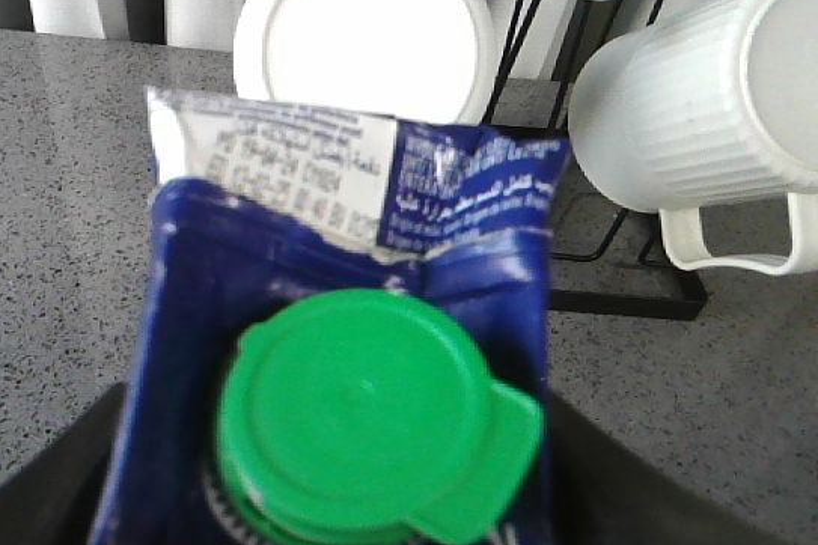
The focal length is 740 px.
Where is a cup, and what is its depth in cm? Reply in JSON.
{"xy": [695, 109], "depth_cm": 25.1}
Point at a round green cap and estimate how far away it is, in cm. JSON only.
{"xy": [368, 429], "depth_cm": 8.0}
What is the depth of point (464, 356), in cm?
8.3
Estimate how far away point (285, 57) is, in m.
0.23
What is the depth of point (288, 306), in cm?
9.5
